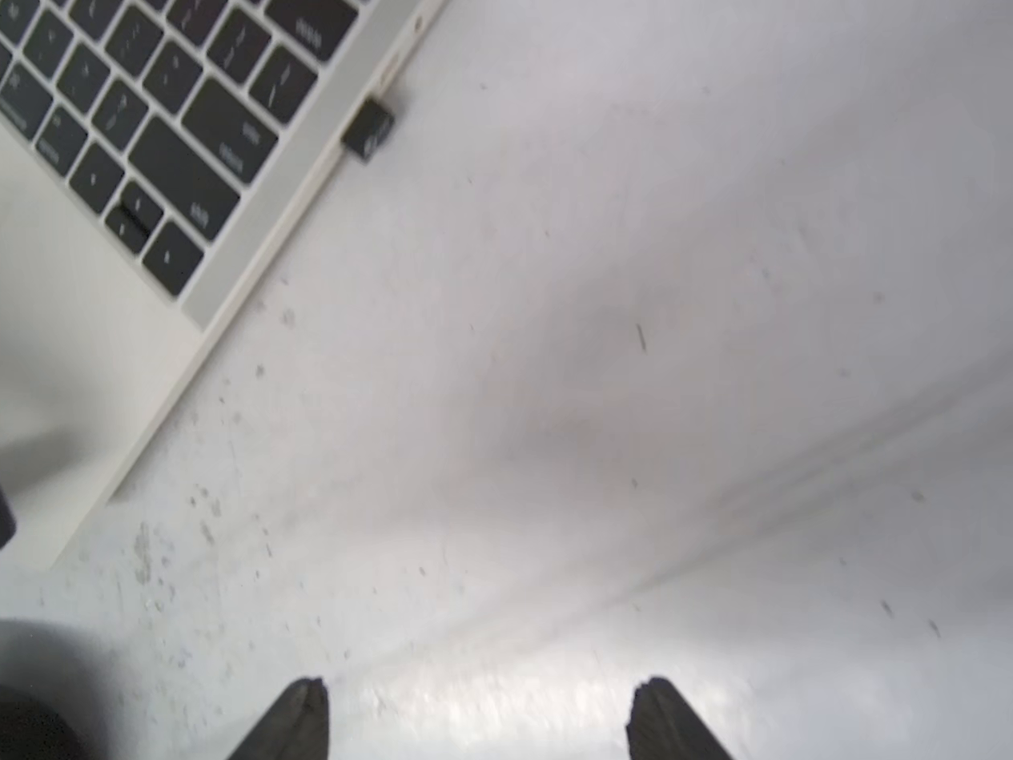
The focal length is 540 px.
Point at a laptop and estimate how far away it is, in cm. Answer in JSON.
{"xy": [6, 270], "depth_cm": 18.9}
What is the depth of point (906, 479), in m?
0.118
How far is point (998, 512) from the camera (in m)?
0.113
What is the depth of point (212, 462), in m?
0.173
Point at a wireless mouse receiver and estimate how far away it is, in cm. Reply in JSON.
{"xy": [368, 128], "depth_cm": 14.8}
